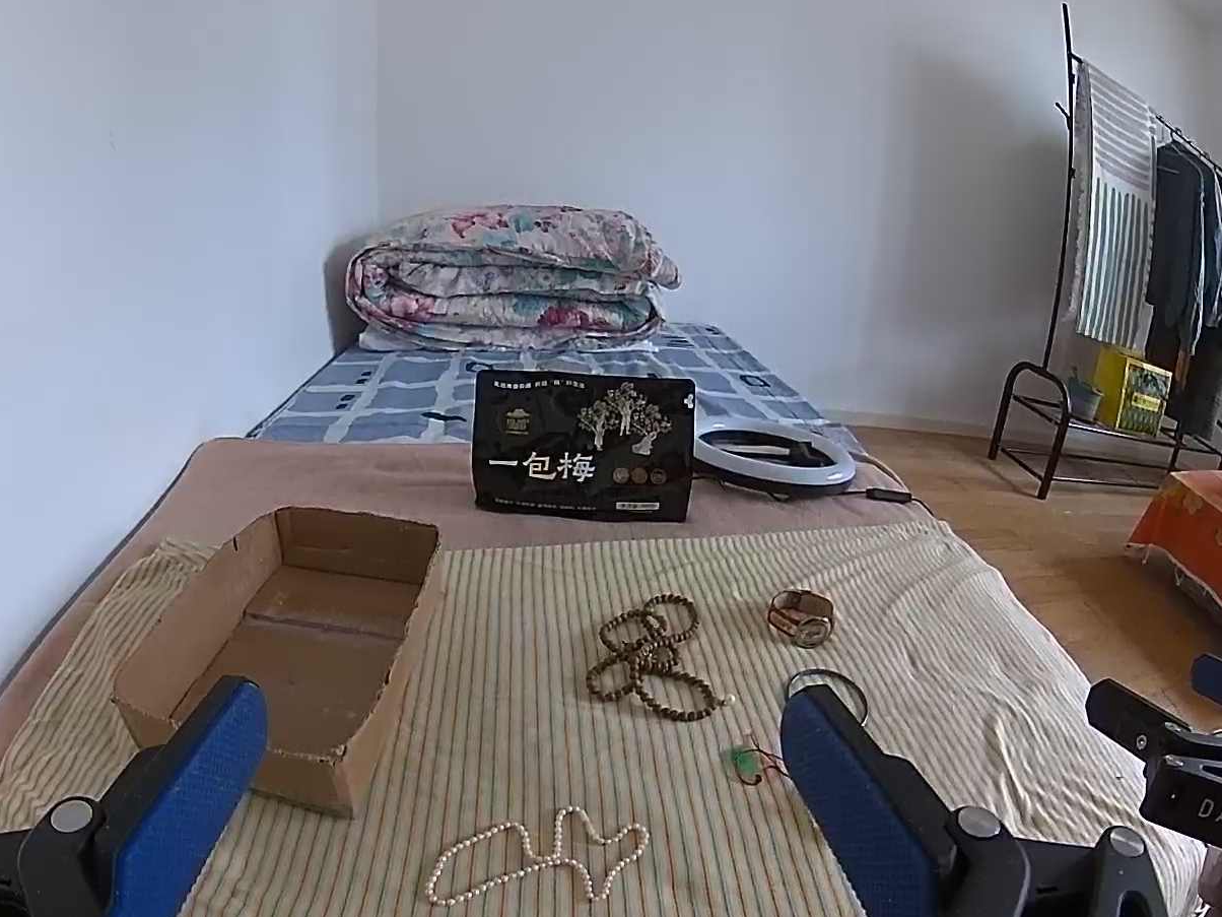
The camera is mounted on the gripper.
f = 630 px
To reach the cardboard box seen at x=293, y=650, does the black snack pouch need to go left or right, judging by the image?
left
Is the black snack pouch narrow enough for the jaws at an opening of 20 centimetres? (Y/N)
Y
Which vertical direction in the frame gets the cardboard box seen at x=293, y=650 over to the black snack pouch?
up
